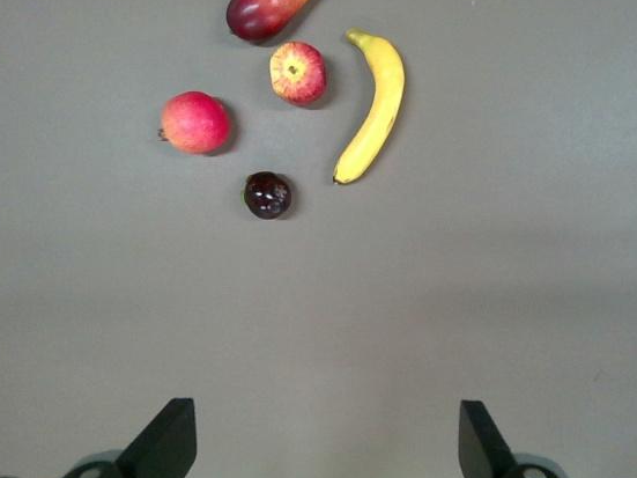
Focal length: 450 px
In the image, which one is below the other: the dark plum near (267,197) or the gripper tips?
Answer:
In the image, the gripper tips are below the dark plum near (267,197).
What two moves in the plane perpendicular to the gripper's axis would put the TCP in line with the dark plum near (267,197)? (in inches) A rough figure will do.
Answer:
It's 4 in to the left and 4 in up.
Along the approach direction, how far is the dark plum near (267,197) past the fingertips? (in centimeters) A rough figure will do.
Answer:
That'd be 41 cm.
